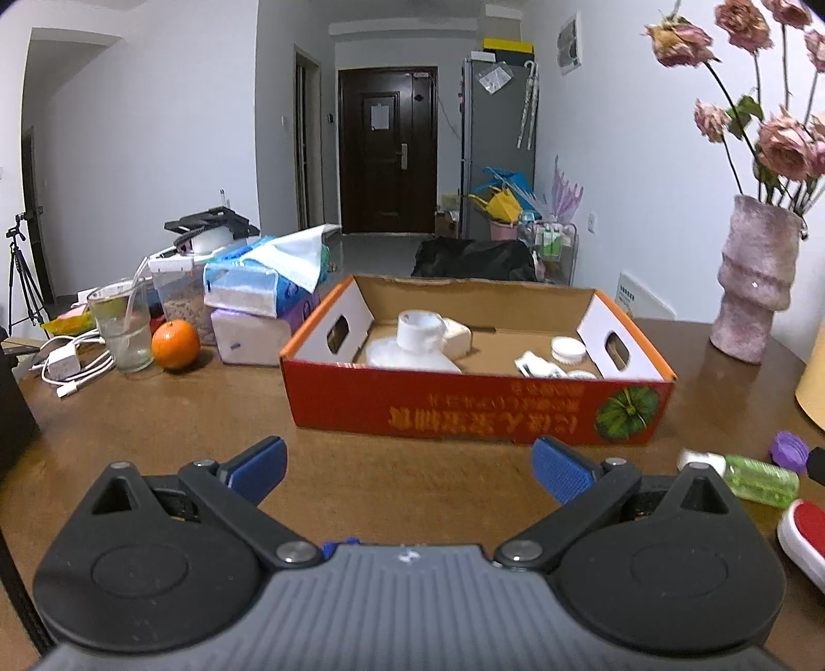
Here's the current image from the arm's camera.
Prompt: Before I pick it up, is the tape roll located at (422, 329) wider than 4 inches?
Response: no

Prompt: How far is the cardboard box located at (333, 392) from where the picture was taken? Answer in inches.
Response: 11.7 inches

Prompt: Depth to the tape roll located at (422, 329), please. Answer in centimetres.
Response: 34.3 centimetres

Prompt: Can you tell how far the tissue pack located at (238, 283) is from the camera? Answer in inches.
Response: 14.8 inches

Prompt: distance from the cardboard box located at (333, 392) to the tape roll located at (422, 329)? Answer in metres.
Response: 0.099 metres

